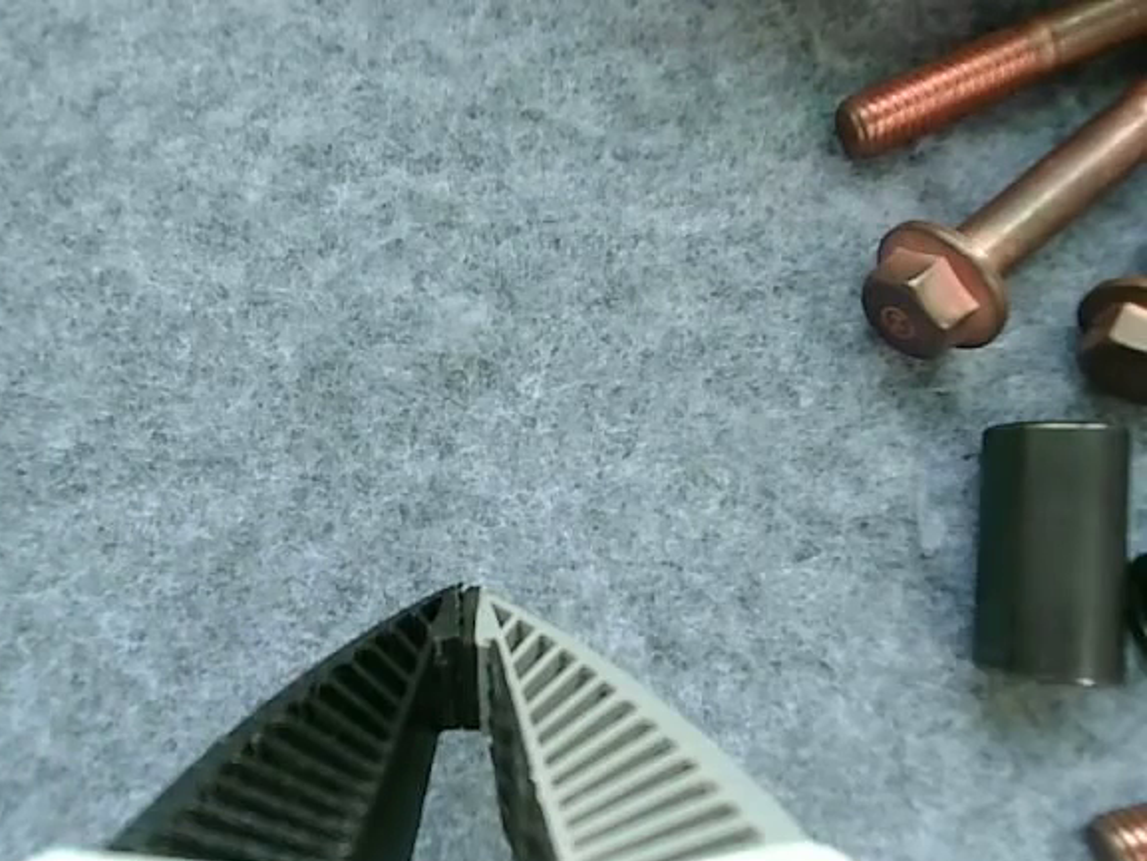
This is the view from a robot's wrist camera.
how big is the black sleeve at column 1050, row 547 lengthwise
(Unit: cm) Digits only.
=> 3.3
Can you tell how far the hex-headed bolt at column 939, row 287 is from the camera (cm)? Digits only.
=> 12.0
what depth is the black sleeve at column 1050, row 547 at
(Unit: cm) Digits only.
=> 11.7
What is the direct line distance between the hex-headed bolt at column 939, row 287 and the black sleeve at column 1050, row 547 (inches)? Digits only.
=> 1.5
